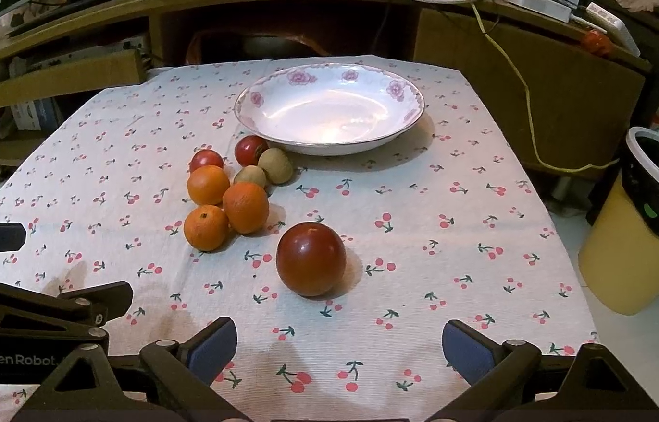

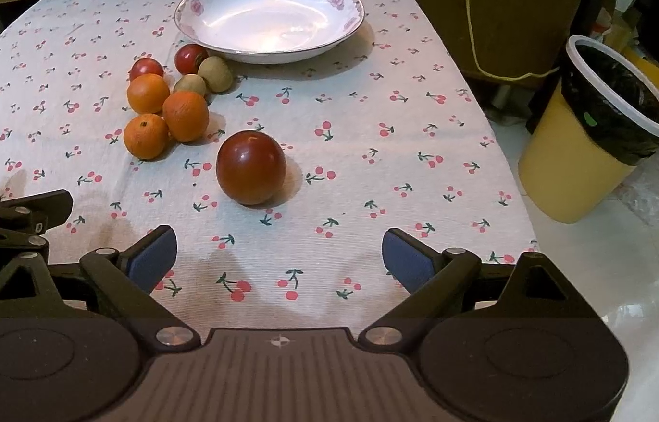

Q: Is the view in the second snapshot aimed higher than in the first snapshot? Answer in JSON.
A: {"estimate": "no"}
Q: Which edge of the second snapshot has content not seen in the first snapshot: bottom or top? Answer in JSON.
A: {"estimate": "bottom"}
